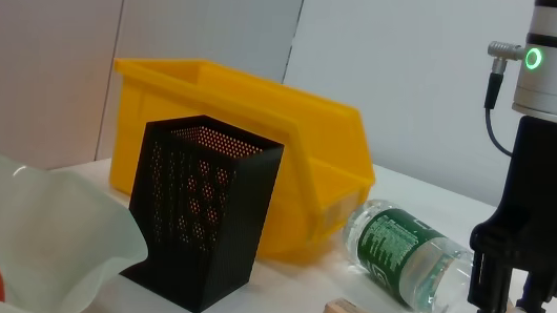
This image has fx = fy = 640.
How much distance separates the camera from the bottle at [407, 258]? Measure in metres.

About 0.479 metres

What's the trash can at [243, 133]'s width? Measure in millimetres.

About 96 millimetres

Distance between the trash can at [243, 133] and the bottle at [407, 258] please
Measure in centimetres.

About 15.4 centimetres

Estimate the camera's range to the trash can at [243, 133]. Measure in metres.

About 0.465 metres

